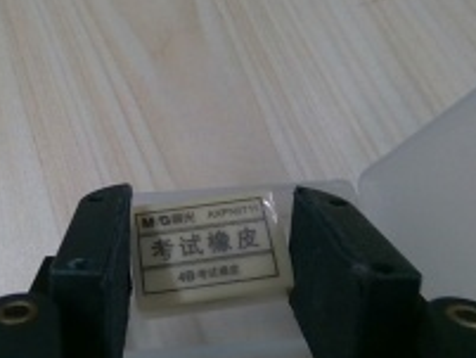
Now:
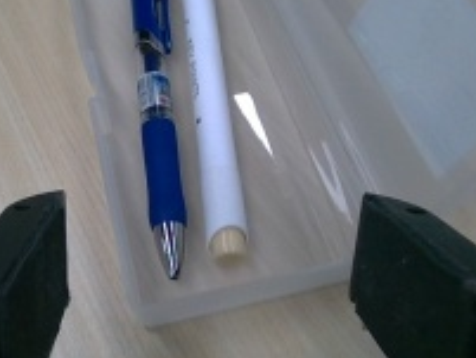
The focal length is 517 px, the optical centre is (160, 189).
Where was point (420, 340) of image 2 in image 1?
on the gripper
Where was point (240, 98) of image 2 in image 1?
out of view
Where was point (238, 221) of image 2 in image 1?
out of view
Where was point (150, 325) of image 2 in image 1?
out of view
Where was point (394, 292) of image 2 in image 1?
on the gripper
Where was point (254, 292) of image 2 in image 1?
out of view
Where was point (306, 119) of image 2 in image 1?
out of view
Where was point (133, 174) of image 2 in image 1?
out of view
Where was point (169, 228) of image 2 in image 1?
out of view
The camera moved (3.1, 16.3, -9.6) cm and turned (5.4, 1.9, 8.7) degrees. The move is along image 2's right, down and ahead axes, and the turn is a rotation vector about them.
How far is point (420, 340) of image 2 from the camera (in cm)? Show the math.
Same point in image 1: it moves with the camera, so can't triangulate
Depth ≈ 7.5 cm
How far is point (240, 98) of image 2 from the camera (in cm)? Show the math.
Same point in image 1: out of view, so can't triangulate
Depth ≈ 19.1 cm
